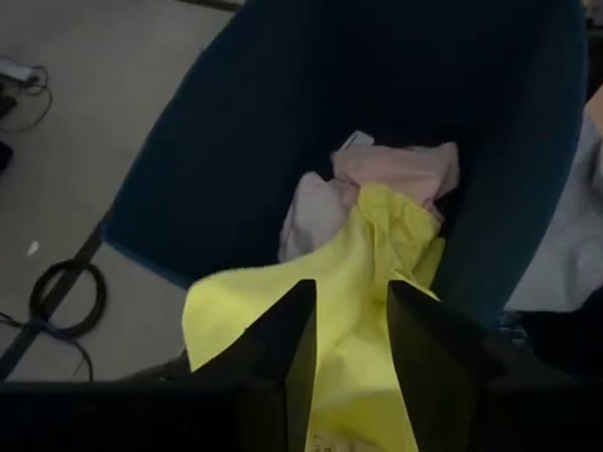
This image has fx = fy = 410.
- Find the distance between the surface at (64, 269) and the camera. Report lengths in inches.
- 60.8 in
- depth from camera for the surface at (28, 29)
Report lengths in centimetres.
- 226.1 cm
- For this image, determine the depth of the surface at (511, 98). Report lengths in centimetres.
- 44.9 cm
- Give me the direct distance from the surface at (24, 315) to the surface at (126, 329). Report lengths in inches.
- 16.5 in
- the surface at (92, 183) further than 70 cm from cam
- Yes
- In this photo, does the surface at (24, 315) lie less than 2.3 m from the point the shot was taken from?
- Yes
